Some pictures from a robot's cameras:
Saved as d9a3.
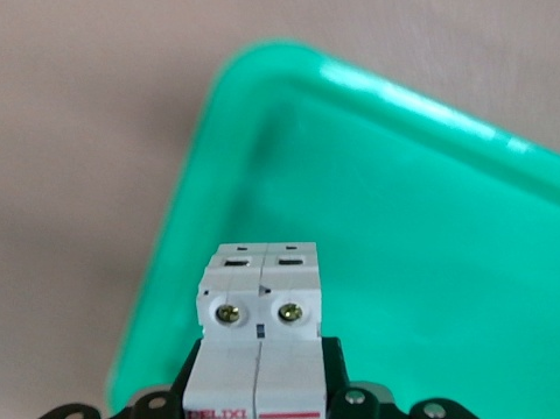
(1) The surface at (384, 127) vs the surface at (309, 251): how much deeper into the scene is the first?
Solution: About 8.2 centimeters.
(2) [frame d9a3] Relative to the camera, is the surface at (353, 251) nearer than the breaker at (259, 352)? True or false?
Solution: False.
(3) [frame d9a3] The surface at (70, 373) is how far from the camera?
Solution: About 31.8 centimeters.
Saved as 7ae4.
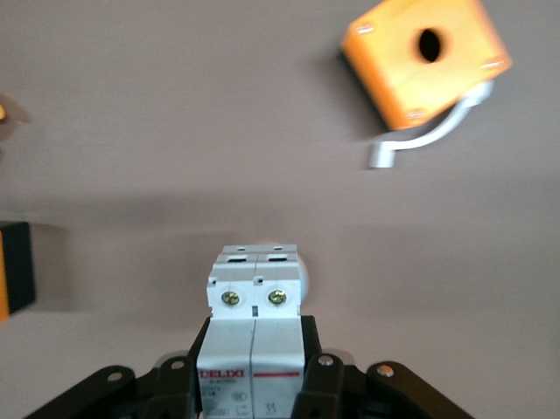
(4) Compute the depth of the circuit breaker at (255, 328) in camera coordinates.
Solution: About 12.4 centimeters.
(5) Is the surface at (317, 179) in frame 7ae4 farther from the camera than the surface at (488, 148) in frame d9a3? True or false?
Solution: True.
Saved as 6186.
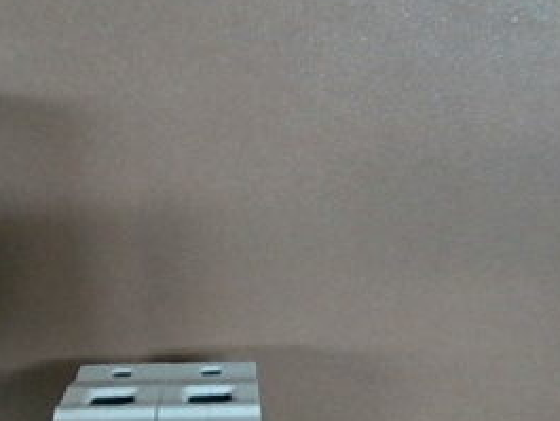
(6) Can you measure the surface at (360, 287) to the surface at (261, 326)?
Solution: About 2.4 centimeters.
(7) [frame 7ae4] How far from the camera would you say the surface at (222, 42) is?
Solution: About 27.0 centimeters.
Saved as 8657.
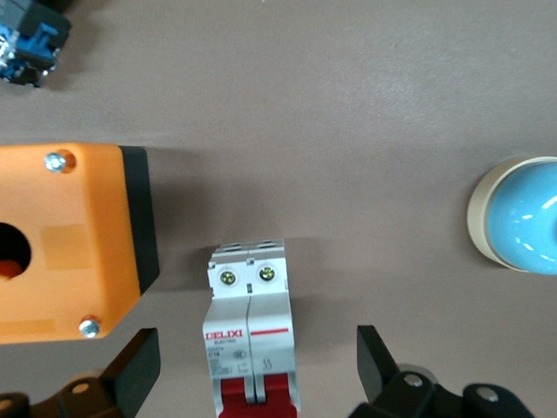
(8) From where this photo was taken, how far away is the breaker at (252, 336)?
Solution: About 13.3 centimeters.
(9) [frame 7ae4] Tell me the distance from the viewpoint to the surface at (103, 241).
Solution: About 29.2 centimeters.
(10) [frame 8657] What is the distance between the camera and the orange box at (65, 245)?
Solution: About 12.5 centimeters.
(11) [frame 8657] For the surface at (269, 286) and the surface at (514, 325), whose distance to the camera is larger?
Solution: The surface at (514, 325).
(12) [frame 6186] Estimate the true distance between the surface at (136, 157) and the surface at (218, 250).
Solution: About 2.7 centimeters.
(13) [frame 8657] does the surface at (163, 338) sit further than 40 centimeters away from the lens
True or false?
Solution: False.
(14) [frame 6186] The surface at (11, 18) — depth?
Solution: About 17.5 centimeters.
